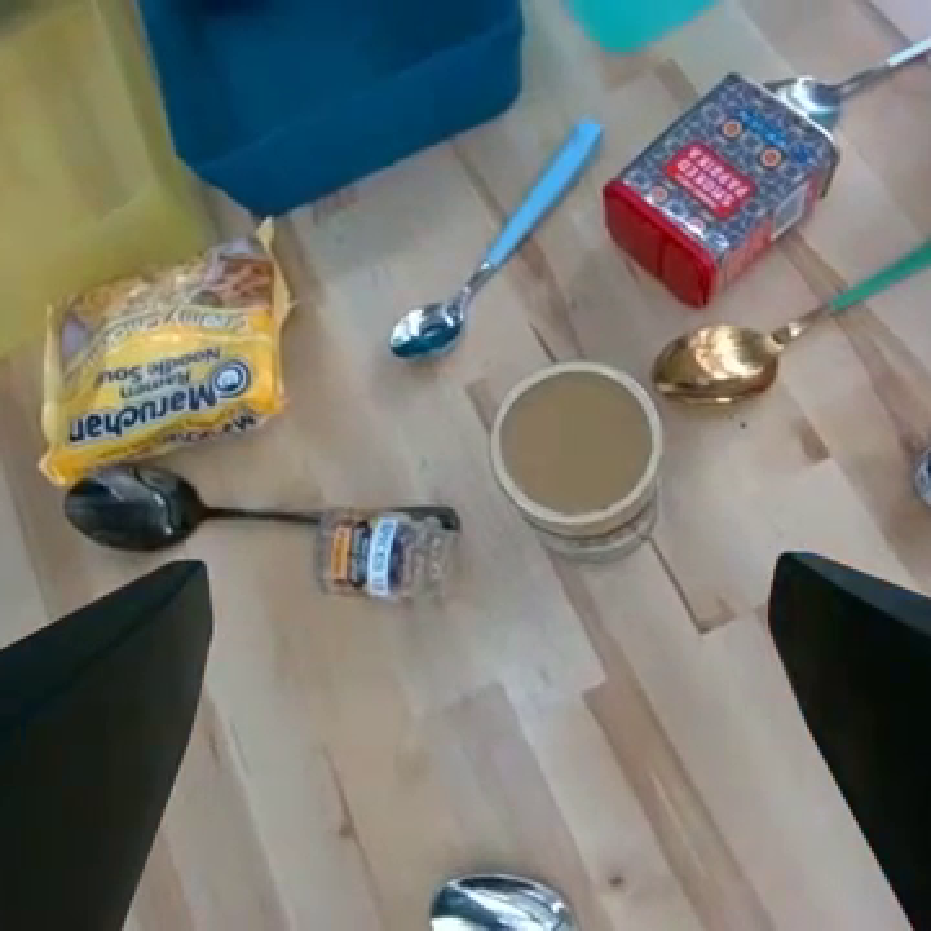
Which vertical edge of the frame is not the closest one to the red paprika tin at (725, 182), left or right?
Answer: left
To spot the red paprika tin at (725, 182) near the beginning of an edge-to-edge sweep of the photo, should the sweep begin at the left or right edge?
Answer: right
